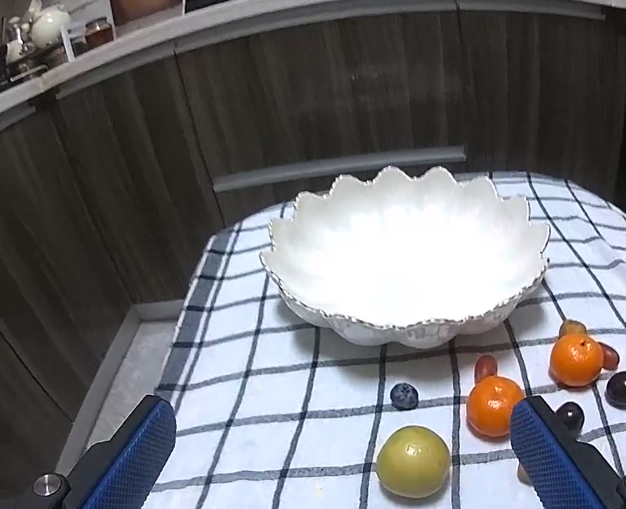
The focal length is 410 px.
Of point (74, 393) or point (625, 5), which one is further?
point (74, 393)

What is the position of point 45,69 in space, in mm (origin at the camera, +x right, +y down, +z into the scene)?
(-963, -675, 1131)

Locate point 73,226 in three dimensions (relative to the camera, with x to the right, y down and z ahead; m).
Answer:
(-0.626, -0.081, 0.941)

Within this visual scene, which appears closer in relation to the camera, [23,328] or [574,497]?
[574,497]

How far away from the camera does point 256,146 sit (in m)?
0.898

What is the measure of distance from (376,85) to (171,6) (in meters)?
0.879

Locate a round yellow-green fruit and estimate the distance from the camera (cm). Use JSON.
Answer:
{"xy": [413, 461], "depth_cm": 22.0}

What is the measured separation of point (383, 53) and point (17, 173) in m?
0.838

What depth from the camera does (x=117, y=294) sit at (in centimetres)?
111.8

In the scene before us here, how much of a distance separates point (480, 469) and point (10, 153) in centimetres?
100.2

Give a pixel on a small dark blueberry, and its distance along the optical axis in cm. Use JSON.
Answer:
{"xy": [404, 396], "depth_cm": 29.8}

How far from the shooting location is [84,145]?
0.900 m

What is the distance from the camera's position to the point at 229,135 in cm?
88.6

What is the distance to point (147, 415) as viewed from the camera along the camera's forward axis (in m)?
0.092

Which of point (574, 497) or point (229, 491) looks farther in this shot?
point (229, 491)

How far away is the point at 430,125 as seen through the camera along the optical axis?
0.840m

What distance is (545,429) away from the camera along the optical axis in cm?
8.1

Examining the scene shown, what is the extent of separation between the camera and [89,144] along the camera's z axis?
35.47 inches

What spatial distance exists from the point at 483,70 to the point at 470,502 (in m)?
0.815
